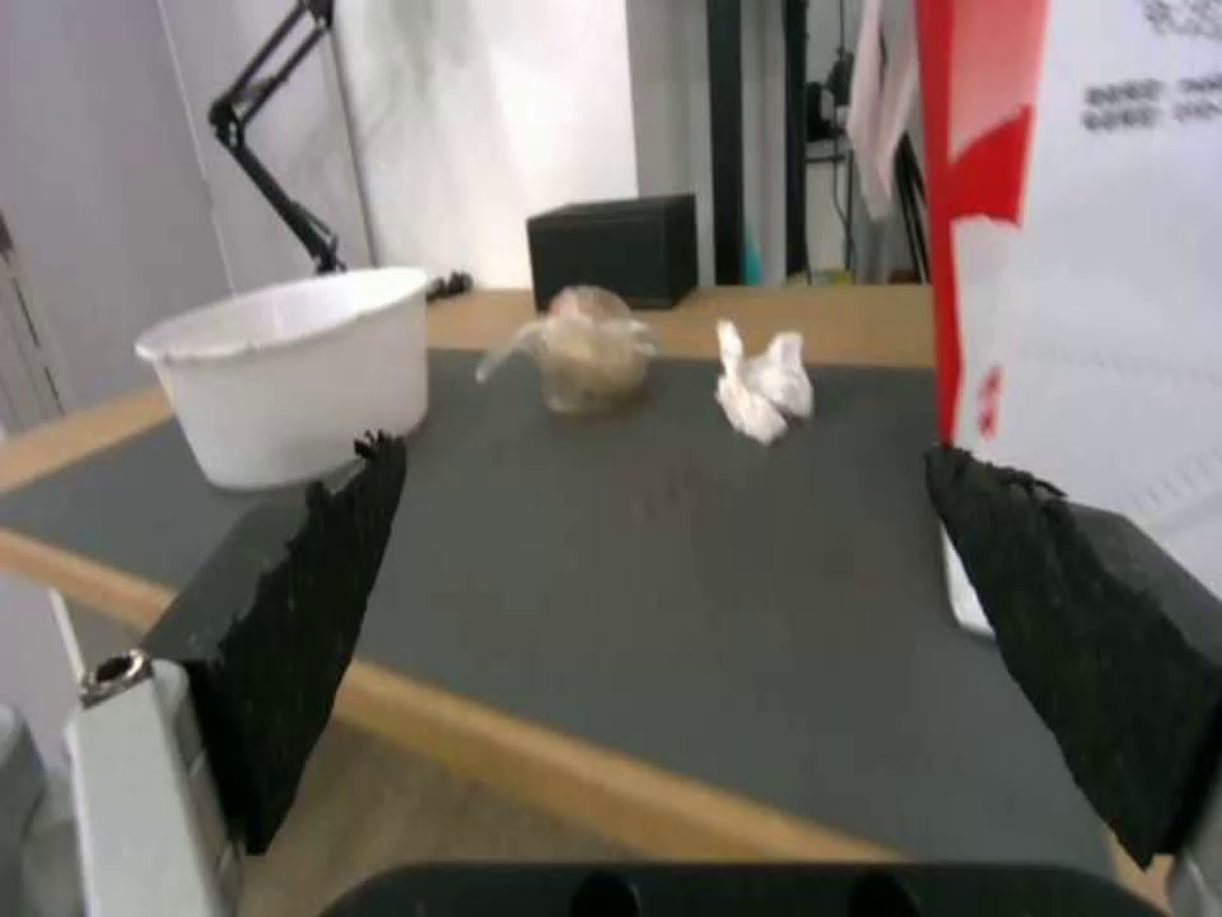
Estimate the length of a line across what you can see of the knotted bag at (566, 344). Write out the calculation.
True size ~ 10.8 cm
Opposite edges: (521, 326), (646, 378)
Apparent size = sqrt((646 - 521)**2 + (378 - 326)**2) = 135 px
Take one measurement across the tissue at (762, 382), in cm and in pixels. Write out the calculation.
True size ~ 7.1 cm
Opposite edges: (717, 382), (811, 384)
Apparent size = sqrt((811 - 717)**2 + (384 - 382)**2) = 94 px
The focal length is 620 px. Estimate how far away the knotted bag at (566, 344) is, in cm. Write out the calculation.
Distance from the camera = focal length * true size / apparent size = 620 * 10.8 / 135 = 49.6 cm
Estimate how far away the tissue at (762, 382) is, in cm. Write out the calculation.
Distance from the camera = focal length * true size / apparent size = 620 * 7.1 / 94 = 46.8 cm
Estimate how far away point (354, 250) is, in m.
1.156
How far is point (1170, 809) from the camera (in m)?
0.072
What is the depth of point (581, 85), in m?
0.880
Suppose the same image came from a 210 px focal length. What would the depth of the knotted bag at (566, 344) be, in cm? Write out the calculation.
Distance from the camera = focal length * true size / apparent size = 210 * 10.8 / 135 = 16.8 cm
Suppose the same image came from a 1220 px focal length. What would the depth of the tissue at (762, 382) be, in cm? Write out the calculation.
Distance from the camera = focal length * true size / apparent size = 1220 * 7.1 / 94 = 92.1 cm
